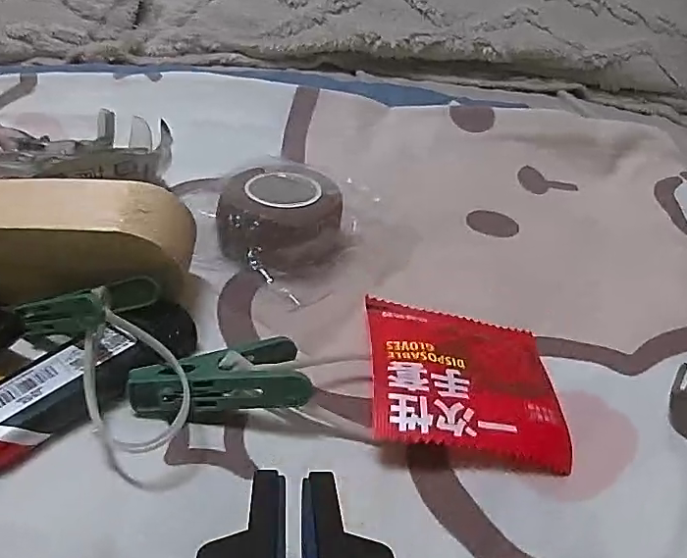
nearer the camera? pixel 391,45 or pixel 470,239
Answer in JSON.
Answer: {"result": "pixel 470,239"}
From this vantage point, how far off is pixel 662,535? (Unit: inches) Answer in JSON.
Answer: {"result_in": 5.4}
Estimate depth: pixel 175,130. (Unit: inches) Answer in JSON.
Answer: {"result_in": 11.1}
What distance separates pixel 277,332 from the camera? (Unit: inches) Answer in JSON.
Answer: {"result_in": 7.7}
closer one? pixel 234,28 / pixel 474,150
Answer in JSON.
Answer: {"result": "pixel 474,150"}
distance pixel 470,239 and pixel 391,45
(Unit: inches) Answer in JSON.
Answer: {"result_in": 12.3}
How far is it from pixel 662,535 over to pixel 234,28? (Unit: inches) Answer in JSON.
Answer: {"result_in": 20.3}
